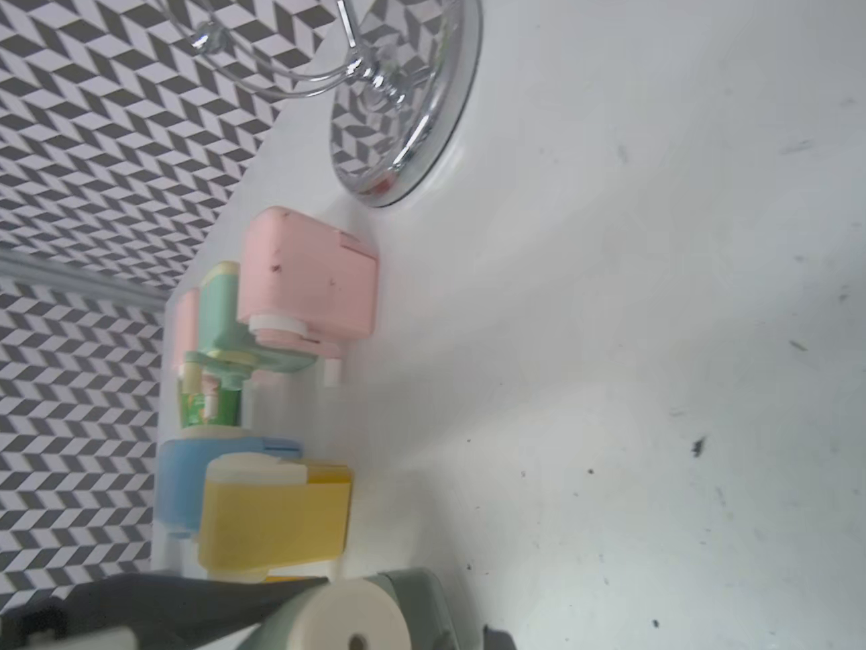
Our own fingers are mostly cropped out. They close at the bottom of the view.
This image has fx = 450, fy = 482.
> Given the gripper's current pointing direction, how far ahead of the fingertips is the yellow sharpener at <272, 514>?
5.8 in.
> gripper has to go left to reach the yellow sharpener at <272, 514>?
Yep.
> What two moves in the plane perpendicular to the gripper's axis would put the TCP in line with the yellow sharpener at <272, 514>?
4.0 in left, then 3.8 in down.
